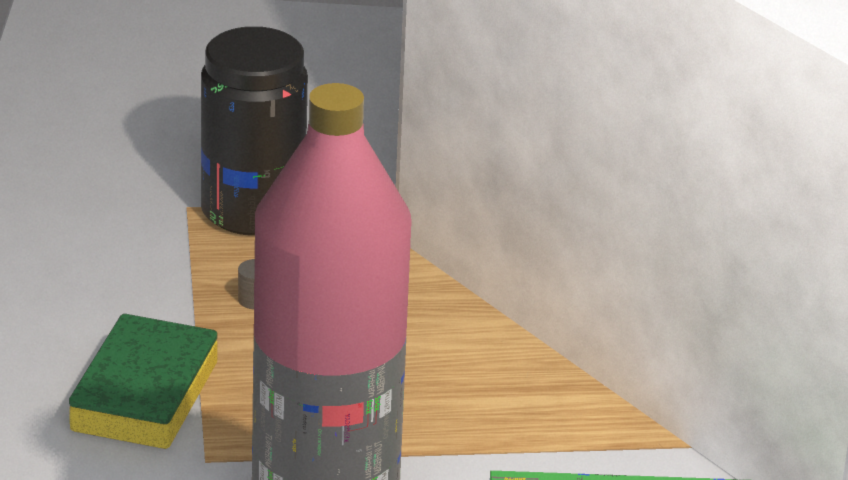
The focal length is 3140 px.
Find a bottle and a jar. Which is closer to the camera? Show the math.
Bottle: at (330, 306), depth ≈ 174.1 cm
Jar: at (248, 120), depth ≈ 210.9 cm
Depths: 174.1 < 210.9
Closer: bottle
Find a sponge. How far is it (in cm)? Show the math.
Pixel: (143, 381)
Endpoints: (87, 369), (200, 391)
Size in the image = √((200 - 87)² + (391 - 369)²) = 115 px
Physical size ≈ 7.3 cm
Distance = focal length × physical size / size in the image = 3140 × 7.3 / 115 = 199.3 cm
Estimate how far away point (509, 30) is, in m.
1.99
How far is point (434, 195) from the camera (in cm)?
211.7
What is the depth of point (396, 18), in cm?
243.7
